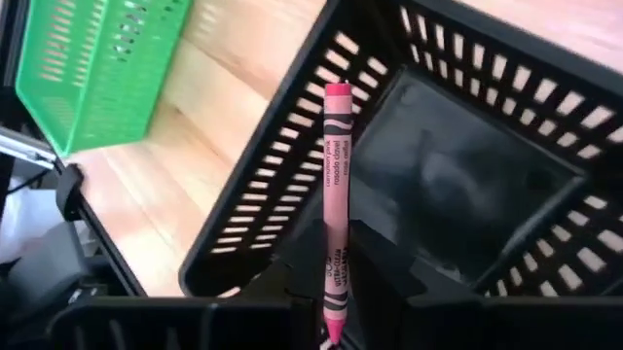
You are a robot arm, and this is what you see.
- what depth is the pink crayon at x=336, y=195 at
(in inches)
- approximately 3.9 in
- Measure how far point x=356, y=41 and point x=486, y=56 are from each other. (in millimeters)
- approximately 47 mm
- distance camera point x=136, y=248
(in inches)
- approximately 10.5 in
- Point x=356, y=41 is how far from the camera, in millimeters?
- approximately 120 mm
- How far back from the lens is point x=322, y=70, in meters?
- approximately 0.161 m
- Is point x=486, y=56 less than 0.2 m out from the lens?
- yes
